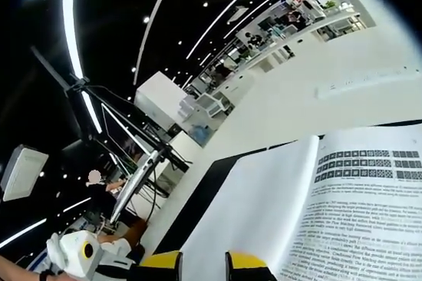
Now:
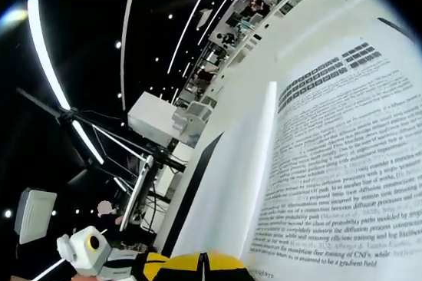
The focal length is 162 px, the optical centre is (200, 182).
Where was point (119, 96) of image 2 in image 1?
[133, 70]
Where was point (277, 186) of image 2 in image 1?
[296, 266]
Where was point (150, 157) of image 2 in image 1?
[155, 152]
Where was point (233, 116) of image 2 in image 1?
[255, 140]
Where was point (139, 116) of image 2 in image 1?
[147, 94]
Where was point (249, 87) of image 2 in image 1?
[278, 114]
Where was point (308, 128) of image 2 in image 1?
[340, 225]
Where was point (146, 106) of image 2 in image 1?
[156, 86]
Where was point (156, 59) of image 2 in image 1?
[179, 42]
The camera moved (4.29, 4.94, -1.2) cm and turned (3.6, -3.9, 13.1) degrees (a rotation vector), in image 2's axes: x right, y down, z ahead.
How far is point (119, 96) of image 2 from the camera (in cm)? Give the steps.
Same point in image 1: (133, 70)
Lens distortion: too large to triangulate
Estimated depth: about 331.3 cm
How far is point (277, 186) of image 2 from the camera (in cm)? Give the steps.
Same point in image 1: (296, 266)
Lens distortion: too large to triangulate
Estimated depth: about 10.1 cm
